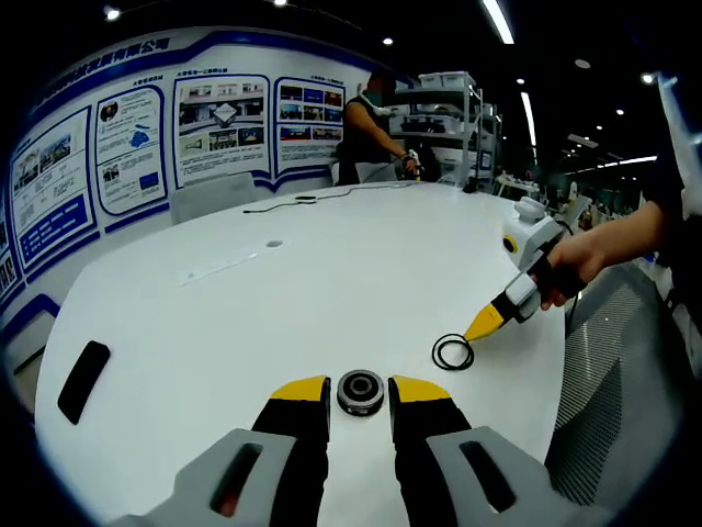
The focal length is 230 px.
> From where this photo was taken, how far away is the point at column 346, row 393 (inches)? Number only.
7.2
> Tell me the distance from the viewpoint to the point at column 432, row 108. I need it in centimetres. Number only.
318.2
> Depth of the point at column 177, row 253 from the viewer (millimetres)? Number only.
495
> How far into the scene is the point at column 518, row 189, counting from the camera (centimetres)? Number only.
438.4
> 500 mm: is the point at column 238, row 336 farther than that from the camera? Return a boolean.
false
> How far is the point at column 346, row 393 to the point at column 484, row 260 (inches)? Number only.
16.6
